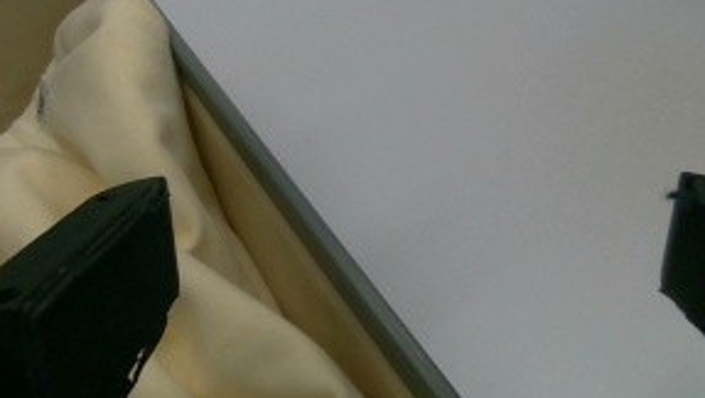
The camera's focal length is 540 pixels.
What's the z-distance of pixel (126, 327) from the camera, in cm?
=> about 8 cm
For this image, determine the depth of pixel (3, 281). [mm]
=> about 64 mm
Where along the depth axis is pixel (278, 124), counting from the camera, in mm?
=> about 278 mm
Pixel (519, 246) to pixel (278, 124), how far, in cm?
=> about 13 cm
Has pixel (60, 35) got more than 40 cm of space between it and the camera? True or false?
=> false
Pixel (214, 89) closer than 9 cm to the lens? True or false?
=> false
